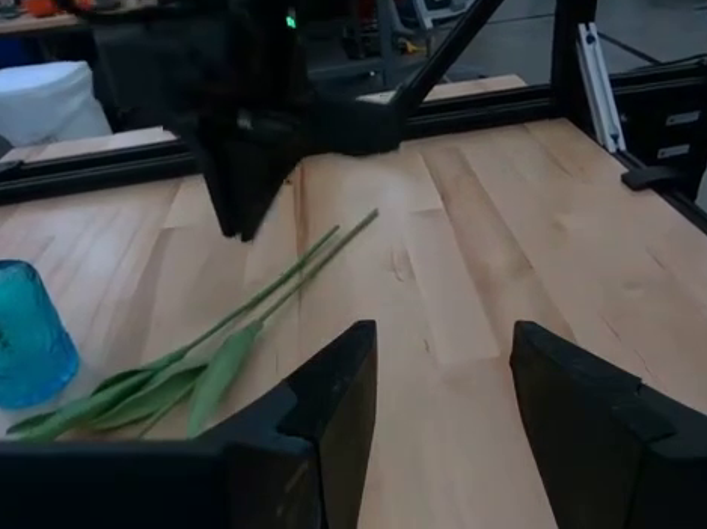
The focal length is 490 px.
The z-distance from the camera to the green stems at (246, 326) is 36 centimetres.
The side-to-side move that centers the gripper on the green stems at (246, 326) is 13 centimetres left.
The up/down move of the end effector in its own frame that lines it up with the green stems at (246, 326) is 11 centimetres down.
